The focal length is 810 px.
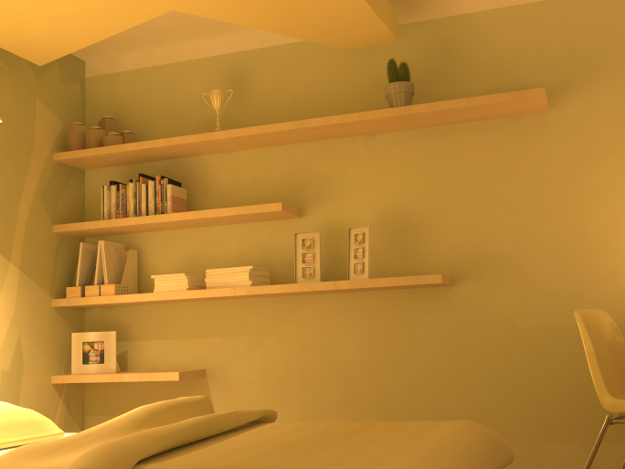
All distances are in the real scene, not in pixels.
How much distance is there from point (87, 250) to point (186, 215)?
68cm

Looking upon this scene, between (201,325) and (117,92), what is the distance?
1459mm

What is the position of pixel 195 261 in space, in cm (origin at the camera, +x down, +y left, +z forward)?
(14, 64, 441)

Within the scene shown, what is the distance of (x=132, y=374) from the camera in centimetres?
412

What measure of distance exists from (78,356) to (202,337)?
0.66 metres

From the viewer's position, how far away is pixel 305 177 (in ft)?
14.0

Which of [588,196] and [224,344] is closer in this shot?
[588,196]

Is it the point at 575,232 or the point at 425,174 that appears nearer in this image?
the point at 575,232

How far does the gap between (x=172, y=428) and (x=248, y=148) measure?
7.60 feet

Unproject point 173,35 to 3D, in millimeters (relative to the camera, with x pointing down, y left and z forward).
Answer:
(-1105, 773, 4436)

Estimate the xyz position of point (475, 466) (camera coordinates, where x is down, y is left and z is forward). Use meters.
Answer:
(0.63, -0.45, 2.26)

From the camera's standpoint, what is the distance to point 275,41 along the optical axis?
4397mm

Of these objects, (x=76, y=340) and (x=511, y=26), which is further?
(x=76, y=340)

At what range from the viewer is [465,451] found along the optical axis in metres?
2.25

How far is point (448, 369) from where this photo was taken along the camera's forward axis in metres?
3.92

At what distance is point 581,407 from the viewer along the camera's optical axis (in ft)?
12.2

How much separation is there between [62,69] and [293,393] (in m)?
2.23

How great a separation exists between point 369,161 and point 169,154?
3.61 ft

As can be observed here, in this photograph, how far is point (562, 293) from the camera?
3.79 m

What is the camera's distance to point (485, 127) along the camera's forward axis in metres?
3.99

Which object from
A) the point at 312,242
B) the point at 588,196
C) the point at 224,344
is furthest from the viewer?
the point at 224,344

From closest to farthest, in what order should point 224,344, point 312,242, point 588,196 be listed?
point 588,196 → point 312,242 → point 224,344

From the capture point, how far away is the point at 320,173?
13.9 ft
